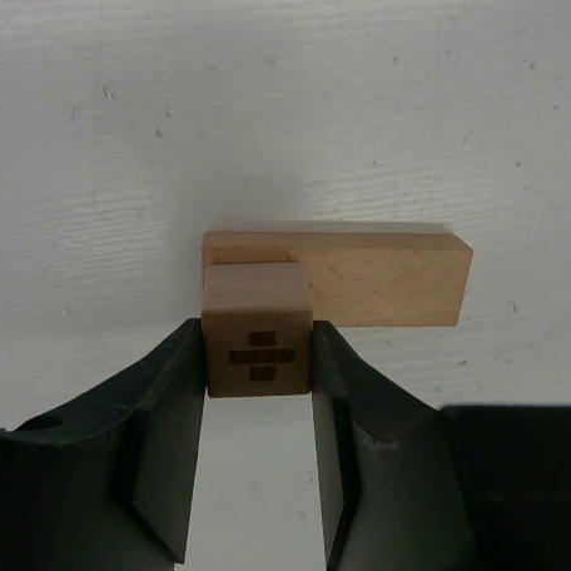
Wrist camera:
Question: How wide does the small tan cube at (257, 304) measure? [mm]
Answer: ~29mm

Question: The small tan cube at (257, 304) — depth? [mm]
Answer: ~130mm

